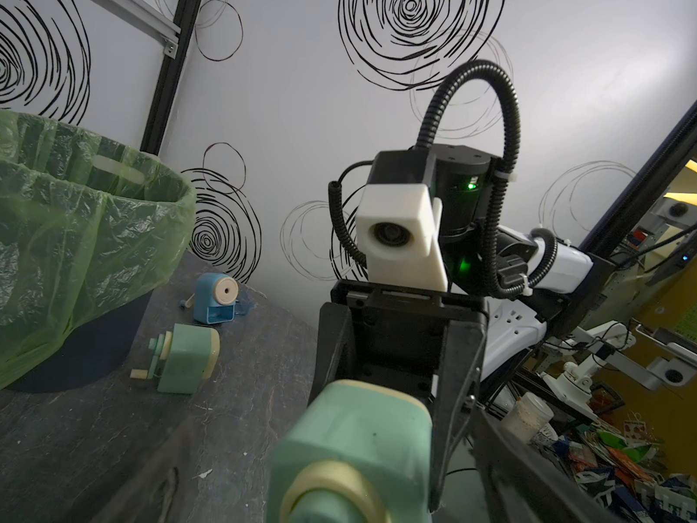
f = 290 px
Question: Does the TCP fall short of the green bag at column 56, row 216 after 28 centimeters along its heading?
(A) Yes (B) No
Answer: B

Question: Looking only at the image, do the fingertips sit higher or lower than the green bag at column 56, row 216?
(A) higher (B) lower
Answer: B

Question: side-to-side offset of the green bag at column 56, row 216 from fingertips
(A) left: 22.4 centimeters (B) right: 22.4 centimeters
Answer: A

